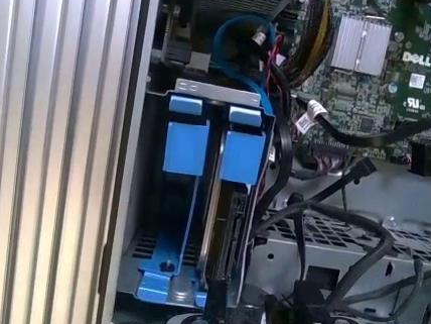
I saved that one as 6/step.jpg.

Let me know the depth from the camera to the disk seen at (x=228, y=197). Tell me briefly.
The depth is 8.6 inches.
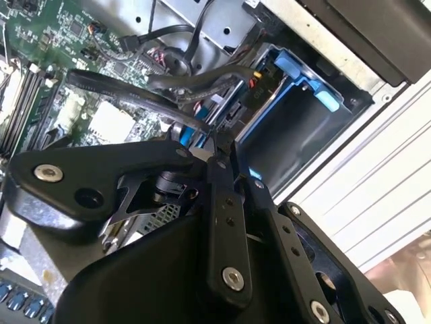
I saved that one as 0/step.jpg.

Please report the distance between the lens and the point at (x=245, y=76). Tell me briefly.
The depth is 6.3 inches.
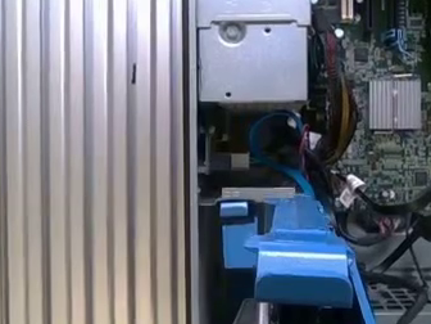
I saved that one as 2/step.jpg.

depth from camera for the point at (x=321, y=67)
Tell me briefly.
The depth is 15.5 inches.
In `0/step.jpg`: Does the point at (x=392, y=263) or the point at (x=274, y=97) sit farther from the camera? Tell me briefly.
The point at (x=392, y=263).
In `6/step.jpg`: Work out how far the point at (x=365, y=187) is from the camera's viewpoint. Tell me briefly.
The camera is 14.5 inches from the point at (x=365, y=187).
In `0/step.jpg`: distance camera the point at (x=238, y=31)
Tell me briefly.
Close to 8.1 inches.
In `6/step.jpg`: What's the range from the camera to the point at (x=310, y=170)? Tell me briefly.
Depth: 13.6 inches.
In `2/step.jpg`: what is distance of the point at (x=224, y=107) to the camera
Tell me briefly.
Maybe 12.3 inches.
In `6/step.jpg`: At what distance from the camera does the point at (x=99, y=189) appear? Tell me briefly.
It's about 14.3 inches away.
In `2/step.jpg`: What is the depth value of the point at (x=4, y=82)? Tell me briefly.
Somewhere near 18.5 inches.
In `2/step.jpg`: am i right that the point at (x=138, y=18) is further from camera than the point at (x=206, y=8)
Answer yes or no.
Yes
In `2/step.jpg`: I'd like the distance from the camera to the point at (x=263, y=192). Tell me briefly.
It's roughly 11.8 inches from the lens.
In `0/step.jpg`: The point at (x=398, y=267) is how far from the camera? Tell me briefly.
Somewhere near 21.7 inches.
